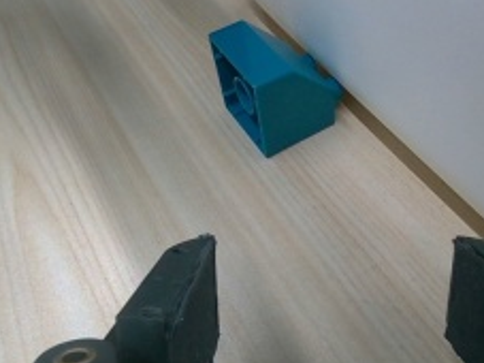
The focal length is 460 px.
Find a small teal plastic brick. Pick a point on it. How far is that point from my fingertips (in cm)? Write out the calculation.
Where the fingertips would meet: at (329, 274), depth ≈ 11.2 cm
Small teal plastic brick: at (280, 95), depth ≈ 14.4 cm
Forward = object depth - fingertip depth = 14.4 - 11.2 = 3.2 cm
Right of the fingertips ≈ -1.3 cm
Down from the fingertips ≈ -5.3 cm
Total distance = sqrt(forward^2 + right^2 + down^2) = sqrt(3.2^2 + (-1.3)^2 + (-5.3)^2) = 6.3 cm
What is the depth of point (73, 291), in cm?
14.0
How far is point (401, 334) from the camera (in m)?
0.127
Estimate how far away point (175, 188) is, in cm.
15.8
